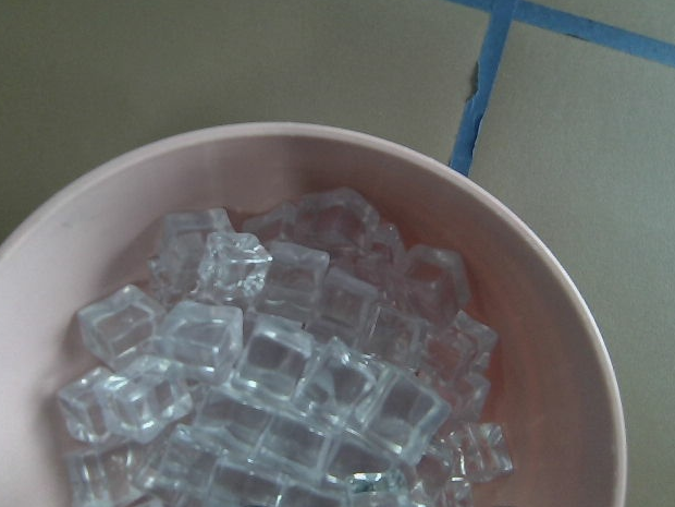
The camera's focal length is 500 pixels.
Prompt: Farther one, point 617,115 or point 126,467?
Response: Point 617,115.

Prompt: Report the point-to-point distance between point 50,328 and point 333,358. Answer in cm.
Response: Around 10.0 centimetres.

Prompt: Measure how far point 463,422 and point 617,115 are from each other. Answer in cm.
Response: Around 16.3 centimetres.

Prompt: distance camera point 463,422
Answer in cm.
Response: Around 20.0 centimetres.

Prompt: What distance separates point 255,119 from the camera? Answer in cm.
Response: Around 23.5 centimetres.

